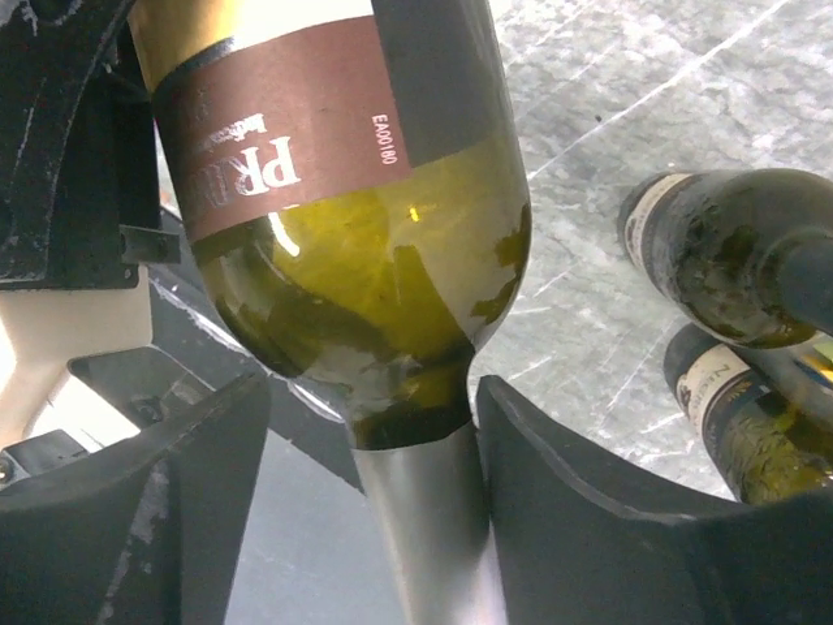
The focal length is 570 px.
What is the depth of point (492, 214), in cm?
11.1
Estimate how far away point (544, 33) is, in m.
0.396
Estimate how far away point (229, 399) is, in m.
0.119
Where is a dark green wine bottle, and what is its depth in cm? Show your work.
Position in the image: (750, 241)
Edges: (766, 346), (800, 172)
Size in pixels = √((800 − 766)² + (346 − 172)²) = 177 px
Real size ≈ 6.9 cm
Depth = focal length × real size / size in pixels = 570 × 6.9 / 177 = 22.2 cm
